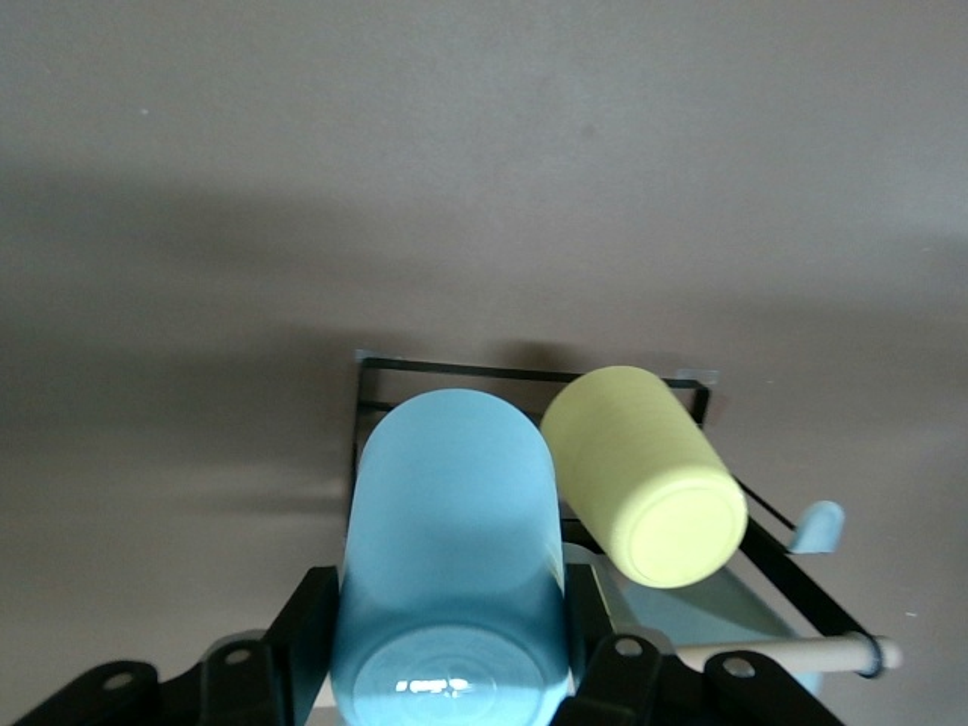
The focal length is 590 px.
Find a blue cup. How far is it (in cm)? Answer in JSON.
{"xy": [451, 598], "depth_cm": 13.0}
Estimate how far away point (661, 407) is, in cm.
25.6
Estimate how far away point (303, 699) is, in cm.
12.5
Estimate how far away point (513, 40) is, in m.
0.31
